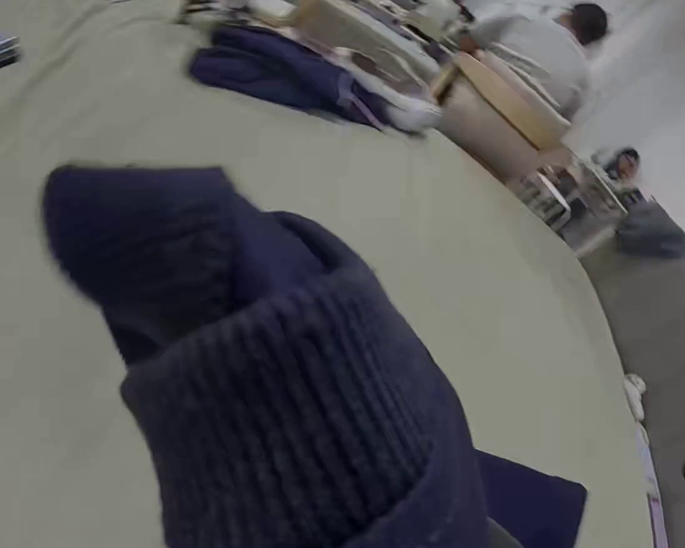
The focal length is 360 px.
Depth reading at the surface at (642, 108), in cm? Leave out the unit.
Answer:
260
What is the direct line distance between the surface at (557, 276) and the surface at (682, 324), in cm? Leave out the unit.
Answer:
43
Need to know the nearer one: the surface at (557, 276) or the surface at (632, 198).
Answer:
surface at (557, 276)
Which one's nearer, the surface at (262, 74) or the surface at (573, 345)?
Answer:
surface at (262, 74)
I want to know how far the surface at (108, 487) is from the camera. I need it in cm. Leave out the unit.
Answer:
15
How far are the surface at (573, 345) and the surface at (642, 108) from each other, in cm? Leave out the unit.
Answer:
378
